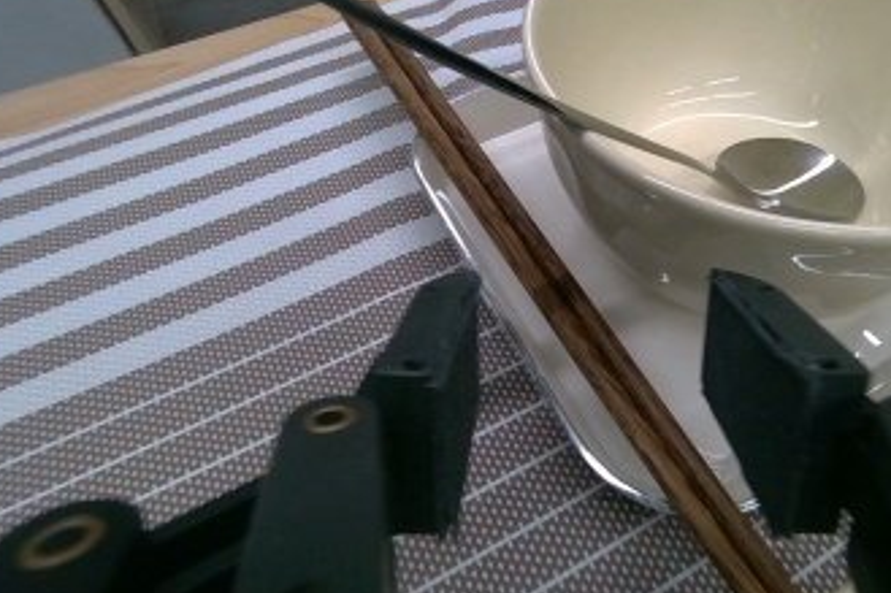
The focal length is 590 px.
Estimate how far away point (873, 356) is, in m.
0.154
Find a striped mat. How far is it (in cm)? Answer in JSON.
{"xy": [161, 255], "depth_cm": 18.4}
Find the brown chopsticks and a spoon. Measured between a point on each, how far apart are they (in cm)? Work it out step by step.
Brown chopsticks: at (556, 285), depth: about 14.4 cm
Spoon: at (786, 174), depth: about 17.8 cm
Gap in the image plane: about 7.9 cm
Depth gap = 17.8 - 14.4 = 3.4 cm
Distance = sqrt(gap in the image plane^2 + depth gap^2) = sqrt(7.9^2 + 3.4^2) = 8.6 cm
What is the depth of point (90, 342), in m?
0.167
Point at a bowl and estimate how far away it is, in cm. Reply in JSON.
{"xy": [827, 52], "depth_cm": 17.3}
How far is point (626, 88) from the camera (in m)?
0.169
